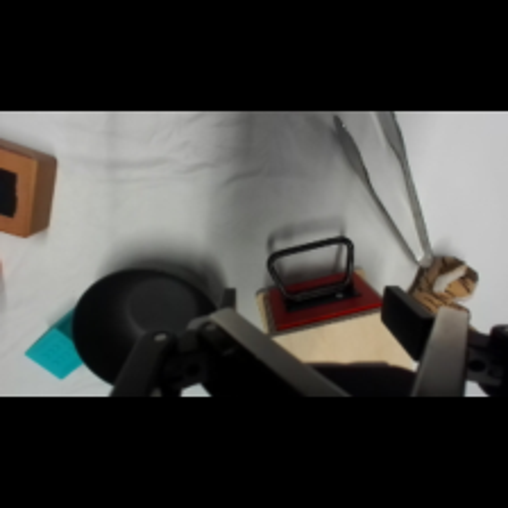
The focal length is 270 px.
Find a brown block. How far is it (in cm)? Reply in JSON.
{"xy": [28, 178], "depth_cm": 28.1}
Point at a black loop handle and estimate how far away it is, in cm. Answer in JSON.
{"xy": [339, 289], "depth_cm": 33.6}
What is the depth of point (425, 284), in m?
0.379
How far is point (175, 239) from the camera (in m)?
0.354
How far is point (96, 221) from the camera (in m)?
0.337
